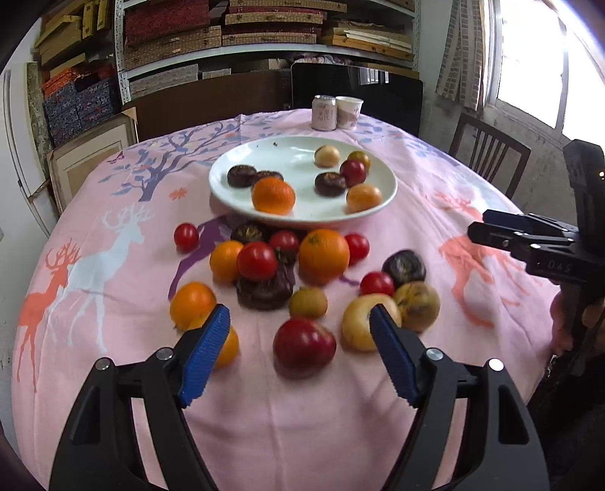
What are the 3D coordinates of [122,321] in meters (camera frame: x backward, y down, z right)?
(-0.162, 0.067, -0.164)

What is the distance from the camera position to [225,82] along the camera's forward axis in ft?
3.151

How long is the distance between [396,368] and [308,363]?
0.220 ft

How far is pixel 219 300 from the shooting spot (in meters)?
0.192

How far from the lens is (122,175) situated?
15.21 inches

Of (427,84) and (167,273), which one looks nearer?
(167,273)

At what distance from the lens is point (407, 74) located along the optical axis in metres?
1.164

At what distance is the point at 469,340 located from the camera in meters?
0.151

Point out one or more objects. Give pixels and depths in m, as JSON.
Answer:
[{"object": "red apple", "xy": [304, 346], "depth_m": 0.131}, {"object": "white plate", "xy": [296, 165], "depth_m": 0.365}, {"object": "can", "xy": [324, 112], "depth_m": 0.506}, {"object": "pink tablecloth", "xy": [114, 340], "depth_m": 0.145}]

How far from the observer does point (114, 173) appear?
399mm

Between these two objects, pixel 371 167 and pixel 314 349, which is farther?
pixel 371 167

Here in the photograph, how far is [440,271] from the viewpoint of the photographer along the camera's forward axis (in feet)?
0.701

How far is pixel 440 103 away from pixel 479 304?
68.14 inches

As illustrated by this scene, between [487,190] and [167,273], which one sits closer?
[167,273]

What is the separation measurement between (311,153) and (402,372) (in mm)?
386

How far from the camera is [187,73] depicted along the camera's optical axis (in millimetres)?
878

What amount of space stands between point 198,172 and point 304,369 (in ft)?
1.183

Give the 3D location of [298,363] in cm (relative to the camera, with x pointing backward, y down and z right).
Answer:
(-13.0, 7.0, 0.0)
